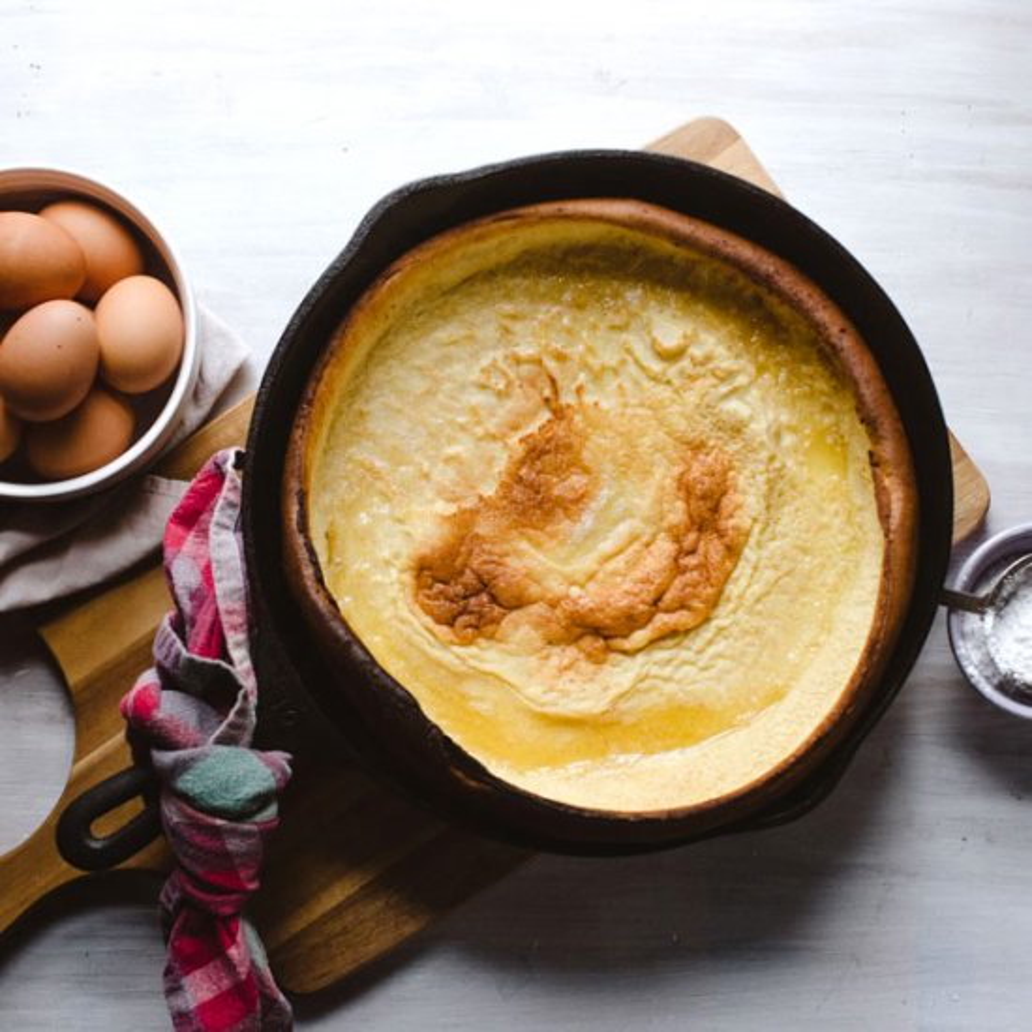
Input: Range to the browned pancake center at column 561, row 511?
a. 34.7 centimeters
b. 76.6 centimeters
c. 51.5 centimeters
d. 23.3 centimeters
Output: b
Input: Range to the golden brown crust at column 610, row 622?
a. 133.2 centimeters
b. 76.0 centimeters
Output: b
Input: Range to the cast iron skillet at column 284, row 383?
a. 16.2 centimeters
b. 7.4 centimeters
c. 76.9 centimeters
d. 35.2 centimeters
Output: c
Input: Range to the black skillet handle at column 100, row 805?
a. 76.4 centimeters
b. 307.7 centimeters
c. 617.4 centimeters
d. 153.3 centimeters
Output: a
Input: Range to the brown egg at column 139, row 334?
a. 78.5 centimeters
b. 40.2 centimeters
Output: a
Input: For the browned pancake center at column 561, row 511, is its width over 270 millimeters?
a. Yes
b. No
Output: b
